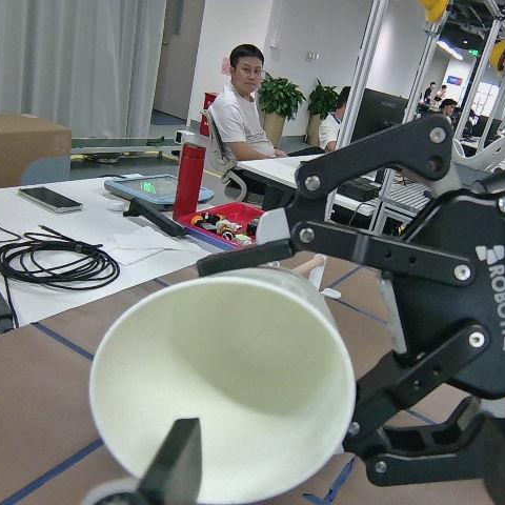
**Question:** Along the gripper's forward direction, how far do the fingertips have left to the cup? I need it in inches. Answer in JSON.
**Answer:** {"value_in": 2.2}

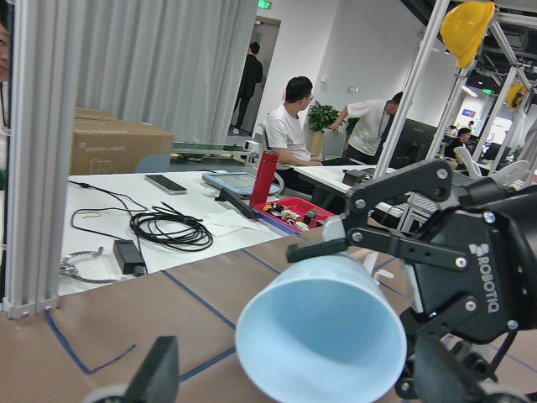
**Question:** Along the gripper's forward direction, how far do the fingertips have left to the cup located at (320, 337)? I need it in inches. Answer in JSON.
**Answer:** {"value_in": 3.1}

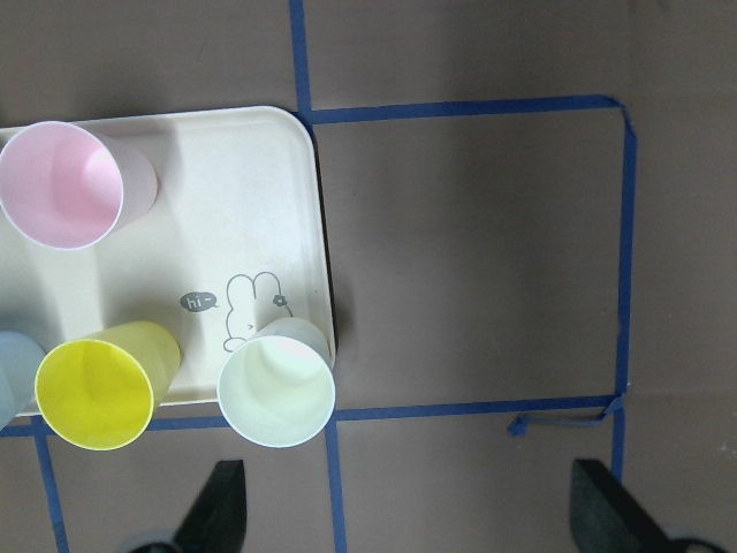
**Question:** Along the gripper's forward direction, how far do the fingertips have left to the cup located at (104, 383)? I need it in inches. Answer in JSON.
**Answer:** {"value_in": 9.1}

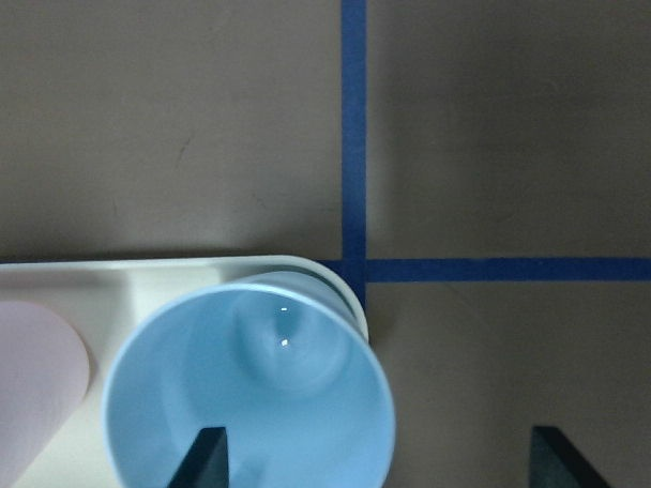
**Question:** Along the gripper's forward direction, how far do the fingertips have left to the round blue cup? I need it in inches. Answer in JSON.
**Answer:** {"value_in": 2.1}

